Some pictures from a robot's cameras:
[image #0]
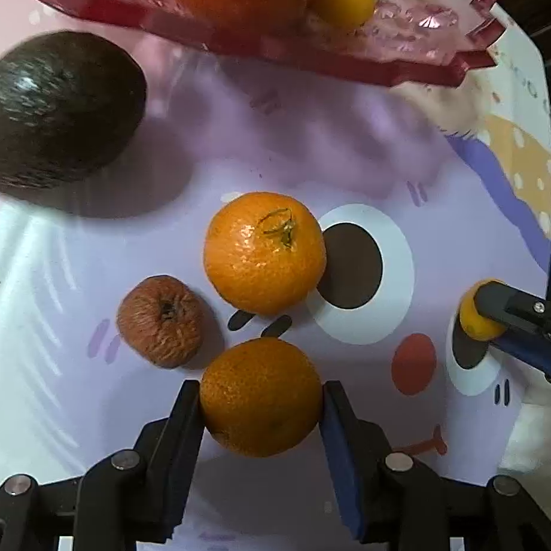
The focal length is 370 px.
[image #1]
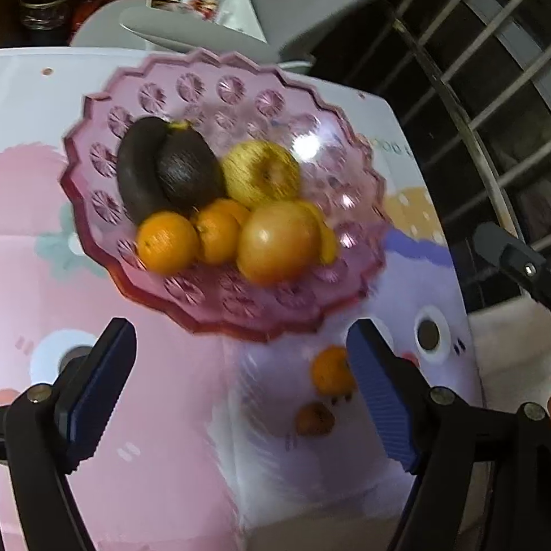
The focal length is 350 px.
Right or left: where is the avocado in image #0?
left
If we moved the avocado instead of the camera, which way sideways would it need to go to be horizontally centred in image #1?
right
